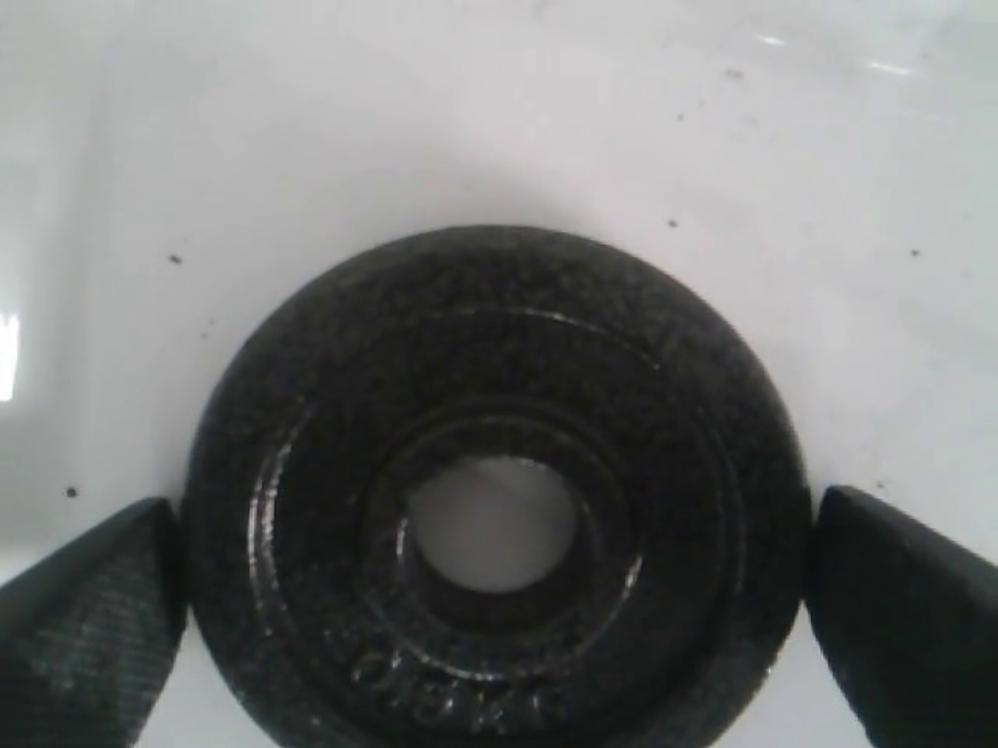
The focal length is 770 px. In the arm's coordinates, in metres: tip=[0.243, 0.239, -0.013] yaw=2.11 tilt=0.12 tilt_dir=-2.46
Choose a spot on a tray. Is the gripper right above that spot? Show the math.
Tray: pixel (470, 109)
Spot straight below the gripper: (506, 557)
Offset right in the picture: about -0.007 m
Offset up in the picture: about 0.066 m
Picture right, in the arm's axes = (cos(yaw), sin(yaw)) = (cos(2.11), sin(2.11)) = (-0.513, 0.858)
Picture up, in the arm's axes = (-sin(yaw), cos(yaw)) = (-0.858, -0.513)
Move = offset right * picture right + offset up * picture up = -0.007 * (-0.513, 0.858) + 0.066 * (-0.858, -0.513) = (-0.053, -0.040) m
Target = tip + move = (0.243, 0.239) + (-0.053, -0.040) = (0.190, 0.199) m
Length of the move = sqrt((-0.053)^2 + (-0.040)^2) = 0.066 m
Lined up (within 0.02 m)? 0.066 >= 0.02, so no
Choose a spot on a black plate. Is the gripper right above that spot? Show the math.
Black plate: pixel (283, 469)
Spot straight below the gripper: (506, 557)
Offset right in the picture: about -0.029 m
Offset up in the picture: about 0.022 m
Picture right, in the arm's axes = (cos(yaw), sin(yaw)) = (cos(2.11), sin(2.11)) = (-0.513, 0.858)
Picture up, in the arm's axes = (-sin(yaw), cos(yaw)) = (-0.858, -0.513)
Move = offset right * picture right + offset up * picture up = -0.029 * (-0.513, 0.858) + 0.022 * (-0.858, -0.513) = (-0.004, -0.036) m
Target = tip + move = (0.243, 0.239) + (-0.004, -0.036) = (0.239, 0.203) m
Length of the move = sqrt((-0.004)^2 + (-0.036)^2) = 0.036 m
Lined up (within 0.02 m)? 0.036 >= 0.02, so no
